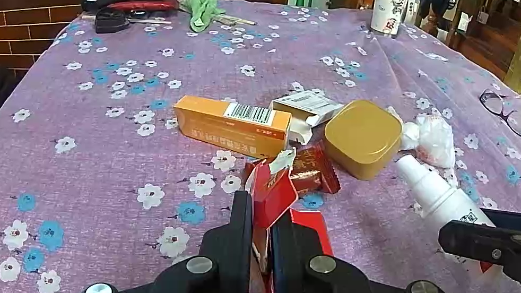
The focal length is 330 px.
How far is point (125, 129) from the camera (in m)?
0.315
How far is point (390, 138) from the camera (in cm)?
28.1
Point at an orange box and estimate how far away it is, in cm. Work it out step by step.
Position in the image: (249, 129)
Endpoints: (177, 118), (287, 137)
Apparent size = sqrt((287 - 177)^2 + (137 - 118)^2) = 112 px
Real size: about 10.4 cm
Depth = focal length * real size / apparent size = 330 * 10.4 / 112 = 30.6 cm
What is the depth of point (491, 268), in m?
0.129
